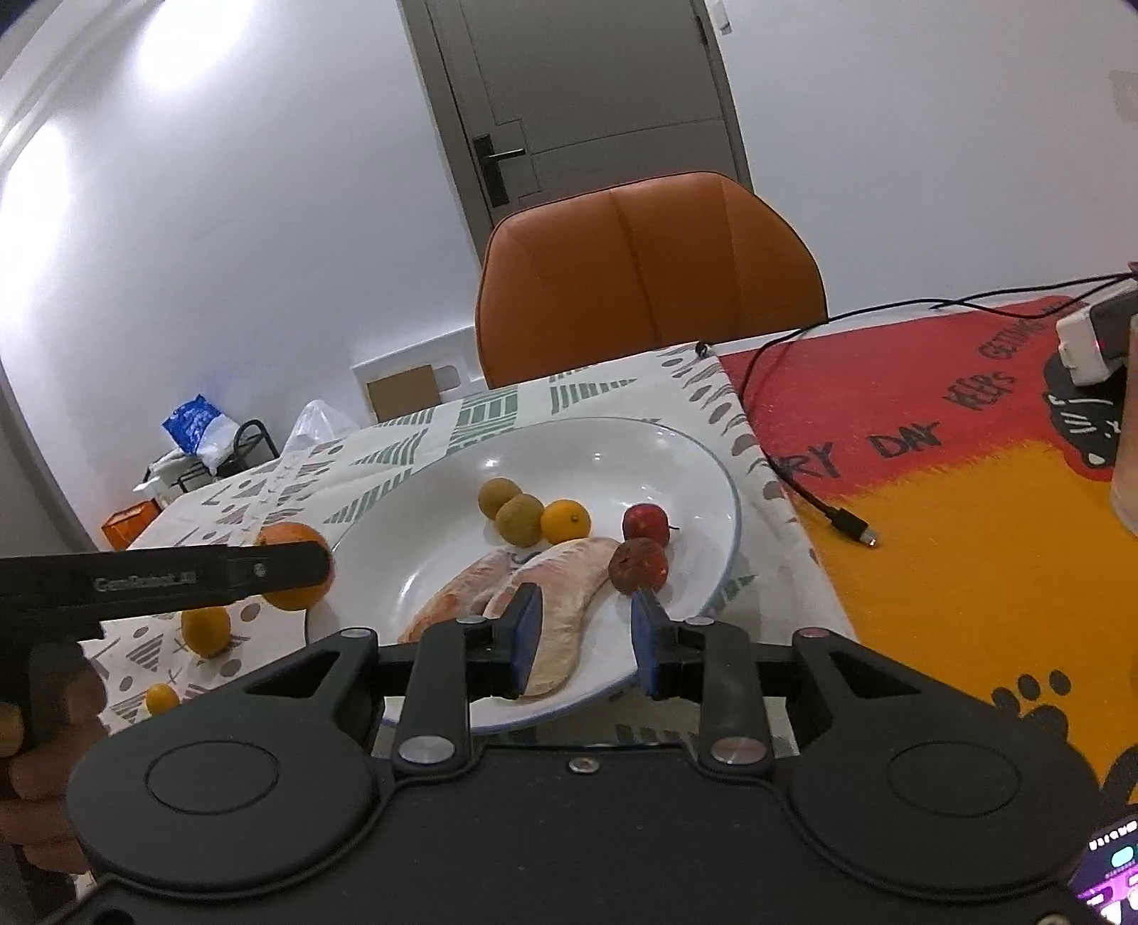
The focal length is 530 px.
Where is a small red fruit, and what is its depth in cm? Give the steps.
Location: (641, 518)
Edge pixels: (623, 518), (670, 527)
Size in the image = sqrt((670 - 623)**2 + (527 - 518)**2) = 48 px
Real size ~ 2.2 cm
Distance = focal length * real size / size in the image = 530 * 2.2 / 48 = 24.3 cm
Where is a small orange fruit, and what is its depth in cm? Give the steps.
Location: (567, 518)
Edge pixels: (541, 526), (589, 515)
Size in the image = sqrt((589 - 541)**2 + (526 - 515)**2) = 49 px
Real size ~ 2.5 cm
Distance = focal length * real size / size in the image = 530 * 2.5 / 49 = 27.0 cm
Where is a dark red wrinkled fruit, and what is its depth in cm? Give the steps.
Location: (638, 563)
Edge pixels: (608, 569), (667, 562)
Size in the image = sqrt((667 - 608)**2 + (569 - 562)**2) = 59 px
Real size ~ 2.6 cm
Distance = focal length * real size / size in the image = 530 * 2.6 / 59 = 23.4 cm
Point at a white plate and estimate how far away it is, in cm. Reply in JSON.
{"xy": [424, 531], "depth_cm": 29.5}
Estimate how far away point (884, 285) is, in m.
1.138
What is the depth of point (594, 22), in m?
1.175
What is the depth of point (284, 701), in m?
0.061
